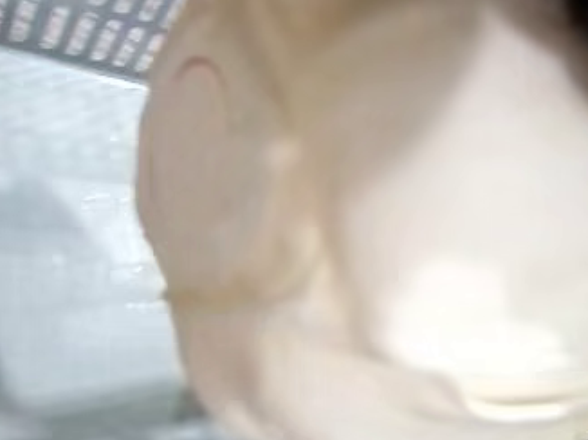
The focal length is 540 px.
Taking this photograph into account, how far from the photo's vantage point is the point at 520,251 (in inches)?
2.37

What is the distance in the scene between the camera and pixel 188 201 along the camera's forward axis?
0.284 ft

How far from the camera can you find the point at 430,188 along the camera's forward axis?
0.059 m

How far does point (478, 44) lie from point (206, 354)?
60mm

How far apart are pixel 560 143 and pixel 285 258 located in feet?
0.121

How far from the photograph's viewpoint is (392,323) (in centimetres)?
6.6

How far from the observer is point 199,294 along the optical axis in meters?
0.087

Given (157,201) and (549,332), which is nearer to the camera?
(549,332)

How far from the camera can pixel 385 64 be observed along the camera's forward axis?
0.199 feet

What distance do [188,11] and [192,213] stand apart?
30 mm

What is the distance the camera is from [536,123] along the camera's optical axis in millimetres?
56

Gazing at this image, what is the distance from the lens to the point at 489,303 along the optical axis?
64 millimetres

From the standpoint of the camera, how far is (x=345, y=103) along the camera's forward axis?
0.210 feet

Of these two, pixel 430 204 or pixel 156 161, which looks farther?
pixel 156 161

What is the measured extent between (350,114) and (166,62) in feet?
0.127

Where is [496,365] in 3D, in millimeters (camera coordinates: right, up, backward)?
(26, -19, -67)

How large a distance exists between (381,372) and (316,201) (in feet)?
0.079

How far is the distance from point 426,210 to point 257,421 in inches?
1.73

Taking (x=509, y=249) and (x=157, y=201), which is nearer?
(x=509, y=249)

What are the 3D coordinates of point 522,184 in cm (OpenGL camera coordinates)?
(2.5, 0.4, -5.7)

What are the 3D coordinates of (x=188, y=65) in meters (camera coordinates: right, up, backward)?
(-0.015, 0.022, -0.084)
